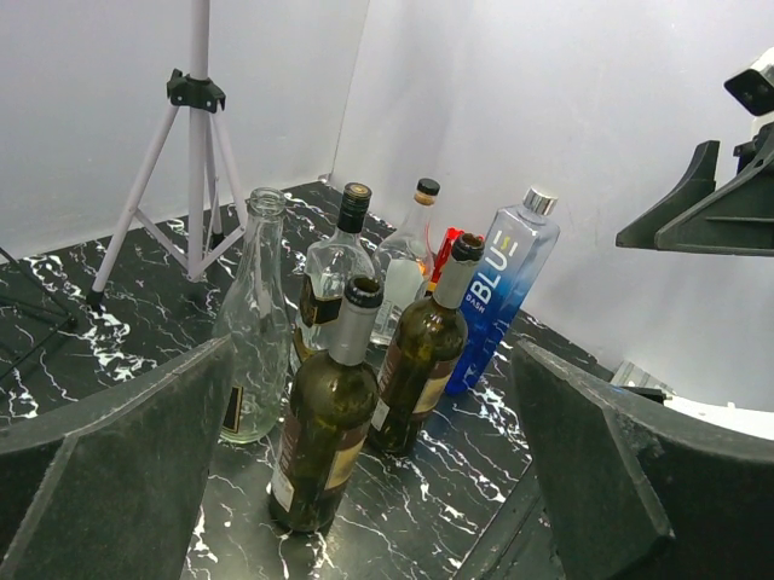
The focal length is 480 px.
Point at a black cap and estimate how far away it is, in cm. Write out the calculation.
Position in the image: (364, 293)
Edges: (345, 287), (382, 296)
Size in the image = sqrt((382 - 345)^2 + (296 - 287)^2) = 38 px
Physical size ≈ 2.7 cm
Distance from the camera = focal length * physical size / size in the image = 480 * 2.7 / 38 = 34.1 cm
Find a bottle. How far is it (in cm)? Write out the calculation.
Position in the image: (334, 395)
Edges: (290, 393), (371, 413)
Size in the image = sqrt((371 - 290)^2 + (413 - 393)^2) = 83 px
Physical size ≈ 6.7 cm
Distance from the camera = focal length * physical size / size in the image = 480 * 6.7 / 83 = 38.7 cm
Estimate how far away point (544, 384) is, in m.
0.12
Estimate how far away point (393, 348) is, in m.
0.50
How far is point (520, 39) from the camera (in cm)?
75.2
